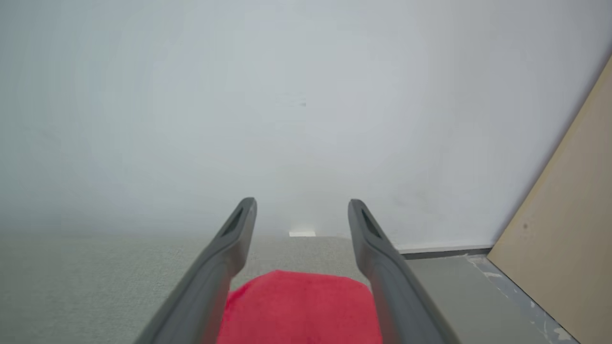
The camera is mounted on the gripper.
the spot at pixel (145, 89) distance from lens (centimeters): 36.8
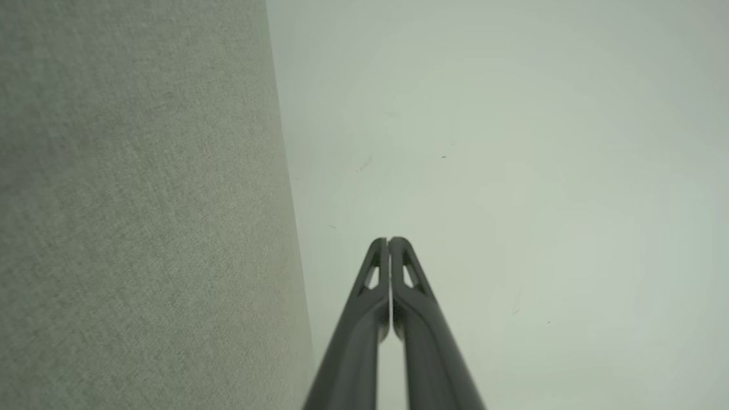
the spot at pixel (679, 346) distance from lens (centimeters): 86.6
